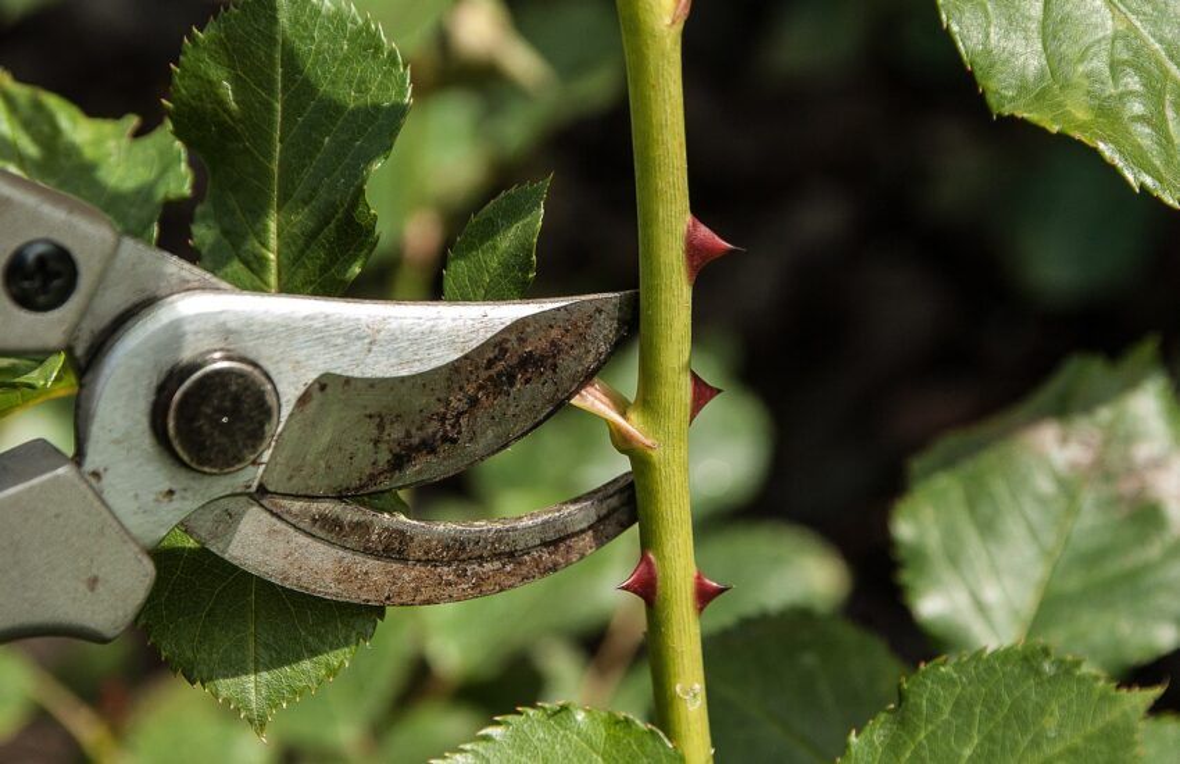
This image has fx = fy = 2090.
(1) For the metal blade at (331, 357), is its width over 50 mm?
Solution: no
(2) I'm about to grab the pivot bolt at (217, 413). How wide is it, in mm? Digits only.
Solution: 17
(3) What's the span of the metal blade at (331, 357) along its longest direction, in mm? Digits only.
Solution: 76
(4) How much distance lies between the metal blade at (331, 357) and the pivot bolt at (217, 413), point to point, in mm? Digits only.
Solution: 18
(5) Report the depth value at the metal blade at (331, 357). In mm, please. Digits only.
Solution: 295
